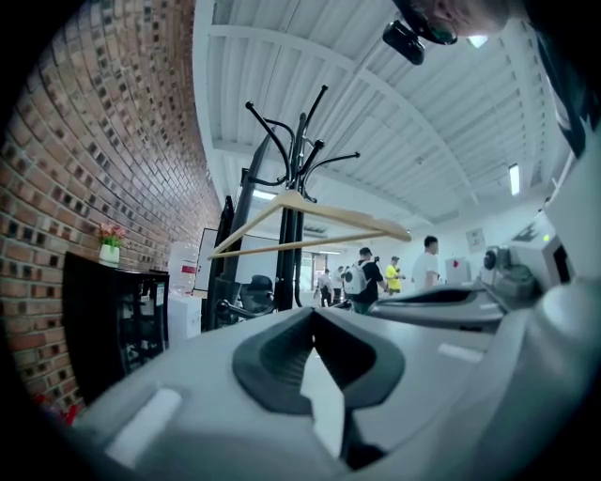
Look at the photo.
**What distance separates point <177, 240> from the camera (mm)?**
1164 mm

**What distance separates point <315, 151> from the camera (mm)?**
269 mm

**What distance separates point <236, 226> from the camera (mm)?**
366 mm

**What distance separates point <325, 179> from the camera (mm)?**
2189 mm

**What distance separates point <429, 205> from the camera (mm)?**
2738 mm

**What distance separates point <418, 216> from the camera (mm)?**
2968 mm

